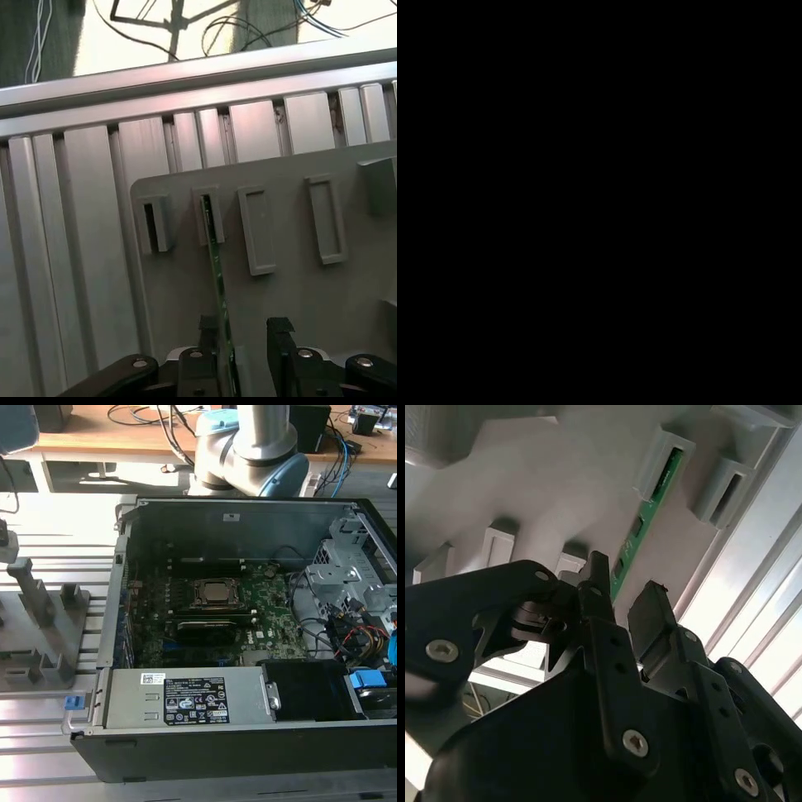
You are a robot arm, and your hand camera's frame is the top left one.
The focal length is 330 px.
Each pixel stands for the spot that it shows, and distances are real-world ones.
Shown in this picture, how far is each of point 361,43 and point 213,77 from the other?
0.360 ft

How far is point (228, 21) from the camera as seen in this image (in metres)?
1.075

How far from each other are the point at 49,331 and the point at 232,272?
0.449 ft

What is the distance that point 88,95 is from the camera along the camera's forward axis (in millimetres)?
240

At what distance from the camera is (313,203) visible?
0.692ft

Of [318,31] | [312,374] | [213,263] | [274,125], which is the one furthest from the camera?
[318,31]

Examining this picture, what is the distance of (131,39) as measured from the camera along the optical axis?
1098mm

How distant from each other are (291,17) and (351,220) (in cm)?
106.3

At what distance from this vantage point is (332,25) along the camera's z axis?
1.052 metres

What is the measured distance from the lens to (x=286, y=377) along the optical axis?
0.370 ft

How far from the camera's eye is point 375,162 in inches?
7.73

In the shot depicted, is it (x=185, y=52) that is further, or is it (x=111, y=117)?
(x=185, y=52)

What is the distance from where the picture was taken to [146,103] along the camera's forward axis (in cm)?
23.7

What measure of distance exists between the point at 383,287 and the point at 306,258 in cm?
5.7

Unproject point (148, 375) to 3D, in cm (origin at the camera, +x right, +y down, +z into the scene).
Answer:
(-1.5, 5.4, 10.1)

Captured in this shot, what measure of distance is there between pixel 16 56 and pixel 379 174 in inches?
49.73

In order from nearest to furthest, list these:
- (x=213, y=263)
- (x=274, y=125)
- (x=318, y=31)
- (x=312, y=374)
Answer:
1. (x=312, y=374)
2. (x=213, y=263)
3. (x=274, y=125)
4. (x=318, y=31)

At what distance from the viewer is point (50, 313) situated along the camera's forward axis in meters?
0.238

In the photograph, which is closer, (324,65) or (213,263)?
(213,263)

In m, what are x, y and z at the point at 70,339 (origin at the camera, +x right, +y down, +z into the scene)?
(-0.091, 0.100, 0.236)

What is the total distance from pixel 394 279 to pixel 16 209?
0.272 metres

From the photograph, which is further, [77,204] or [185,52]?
[185,52]

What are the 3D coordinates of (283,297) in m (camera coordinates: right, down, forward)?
(0.058, 0.068, 0.219)
